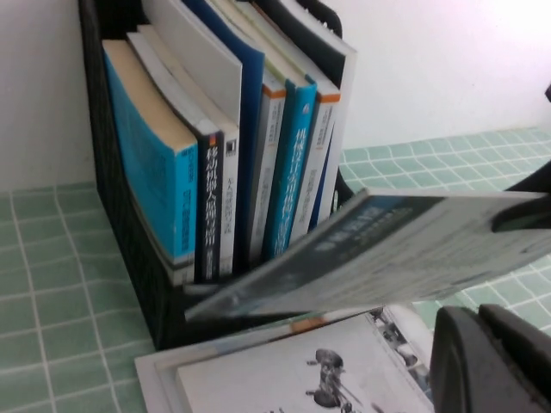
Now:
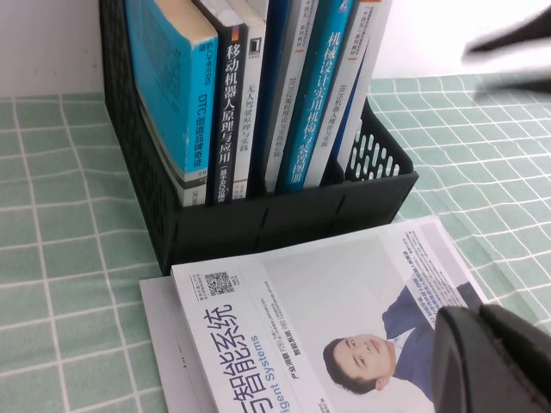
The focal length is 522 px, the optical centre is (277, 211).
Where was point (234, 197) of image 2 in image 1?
[221, 273]
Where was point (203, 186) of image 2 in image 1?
[191, 266]
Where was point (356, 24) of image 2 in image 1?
[319, 121]
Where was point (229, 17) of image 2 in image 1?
[206, 126]
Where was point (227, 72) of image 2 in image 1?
[208, 170]
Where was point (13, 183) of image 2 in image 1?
[13, 272]
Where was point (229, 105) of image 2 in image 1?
[211, 196]
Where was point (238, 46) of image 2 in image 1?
[215, 148]
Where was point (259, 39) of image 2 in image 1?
[234, 140]
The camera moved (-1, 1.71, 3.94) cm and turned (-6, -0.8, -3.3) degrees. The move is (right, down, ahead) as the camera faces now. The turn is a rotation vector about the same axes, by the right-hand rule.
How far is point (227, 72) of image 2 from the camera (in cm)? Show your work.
In image 1: (208, 170)
Lens distortion: small
Corrected for the turn = (208, 170) rotated by (6, 0.8, 3.3) degrees = (219, 111)
Disparity in y = 111 - 72 = 39 px
Pixels from centre = 111 - 211 = -100 px
Depth = (focal length * move down - pixels from centre * move ahead) / disparity = (522 * 1.71 - (-100) * 3.94) / 39 = (892.62 - (-394)) / 39 = 1286.62 / 39 = 33.0 cm
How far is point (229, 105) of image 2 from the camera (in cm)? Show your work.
In image 1: (211, 196)
Lens distortion: small
Corrected for the turn = (211, 196) rotated by (6, 0.8, 3.3) degrees = (220, 137)
Disparity in y = 137 - 105 = 32 px
Pixels from centre = 137 - 211 = -74 px
Depth = (focal length * move down - pixels from centre * move ahead) / disparity = (522 * 1.71 - (-74) * 3.94) / 32 = (892.62 - (-291.56)) / 32 = 1184.18 / 32 = 37.0 cm
